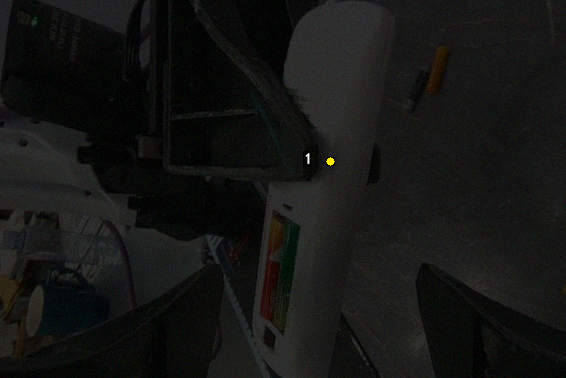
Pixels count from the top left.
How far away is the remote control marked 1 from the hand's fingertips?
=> 4.4cm
